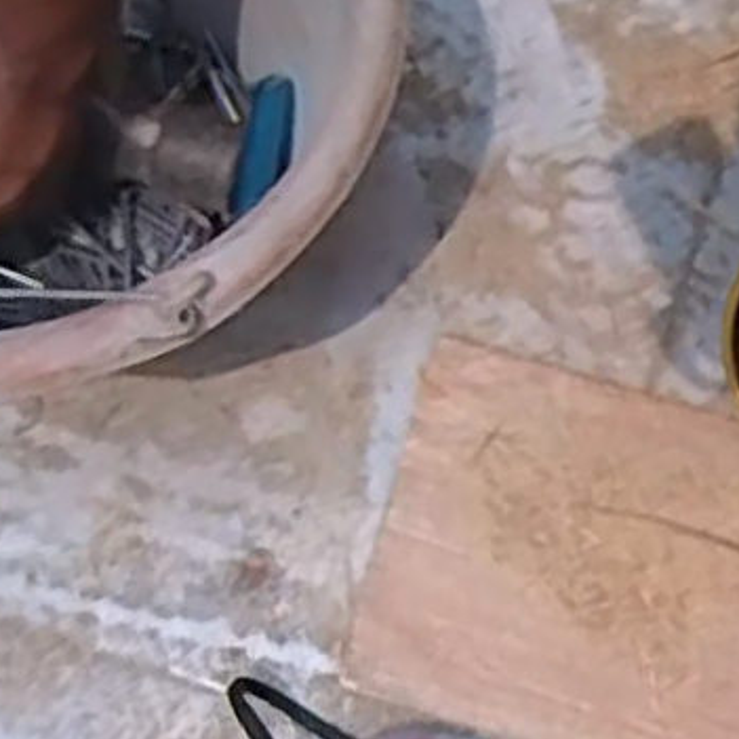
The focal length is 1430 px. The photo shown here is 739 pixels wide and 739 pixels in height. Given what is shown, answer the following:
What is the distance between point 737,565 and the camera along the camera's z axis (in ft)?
1.87

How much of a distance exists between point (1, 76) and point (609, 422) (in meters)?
0.27

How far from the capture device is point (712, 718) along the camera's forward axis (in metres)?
0.55

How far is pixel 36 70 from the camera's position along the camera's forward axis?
49.9 cm

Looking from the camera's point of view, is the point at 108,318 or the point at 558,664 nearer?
the point at 108,318

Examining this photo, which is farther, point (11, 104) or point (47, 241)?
point (47, 241)

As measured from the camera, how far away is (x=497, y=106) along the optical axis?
63.3 centimetres

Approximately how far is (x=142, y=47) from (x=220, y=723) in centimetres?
28.9

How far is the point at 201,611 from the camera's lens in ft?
1.92

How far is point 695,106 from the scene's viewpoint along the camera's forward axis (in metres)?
0.63

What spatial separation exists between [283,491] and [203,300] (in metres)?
0.18

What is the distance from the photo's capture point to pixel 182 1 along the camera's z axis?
0.60 meters

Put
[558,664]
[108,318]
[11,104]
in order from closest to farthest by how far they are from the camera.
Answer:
[108,318] < [11,104] < [558,664]

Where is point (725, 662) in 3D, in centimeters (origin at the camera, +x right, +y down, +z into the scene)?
(14.1, 11.6, 56.1)

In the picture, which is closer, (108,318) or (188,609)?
(108,318)

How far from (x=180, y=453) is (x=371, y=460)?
81mm

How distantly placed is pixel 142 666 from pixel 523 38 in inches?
12.52

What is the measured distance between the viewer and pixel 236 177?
563 millimetres

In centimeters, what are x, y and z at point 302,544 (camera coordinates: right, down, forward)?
(-2.8, 7.2, 59.0)

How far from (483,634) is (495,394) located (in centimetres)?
9.8

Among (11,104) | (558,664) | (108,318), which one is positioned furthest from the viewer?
(558,664)

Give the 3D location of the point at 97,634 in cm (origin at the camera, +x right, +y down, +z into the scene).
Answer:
(-11.1, 10.8, 58.6)

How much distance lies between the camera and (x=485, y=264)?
2.026 ft
